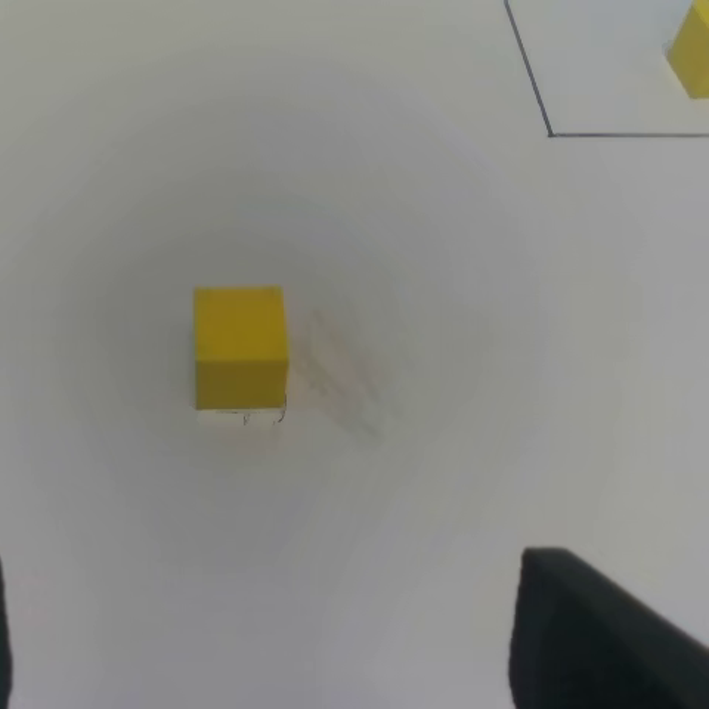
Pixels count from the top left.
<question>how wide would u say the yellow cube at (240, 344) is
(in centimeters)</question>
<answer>3.8 cm</answer>
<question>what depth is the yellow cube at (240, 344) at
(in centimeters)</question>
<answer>36.6 cm</answer>
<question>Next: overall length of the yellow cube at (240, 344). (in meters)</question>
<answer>0.056 m</answer>
